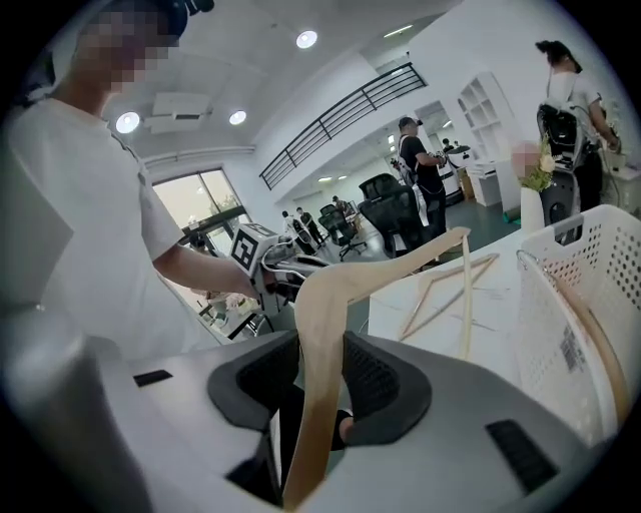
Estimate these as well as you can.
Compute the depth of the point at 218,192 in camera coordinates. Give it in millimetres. 4211 millimetres.
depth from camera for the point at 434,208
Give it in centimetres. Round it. 113 centimetres.
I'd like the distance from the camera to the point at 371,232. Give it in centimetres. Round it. 375 centimetres.
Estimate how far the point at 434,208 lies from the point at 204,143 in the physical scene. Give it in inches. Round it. 235 inches.
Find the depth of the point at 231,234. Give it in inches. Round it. 170 inches.
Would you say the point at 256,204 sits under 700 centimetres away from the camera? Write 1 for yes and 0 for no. 1
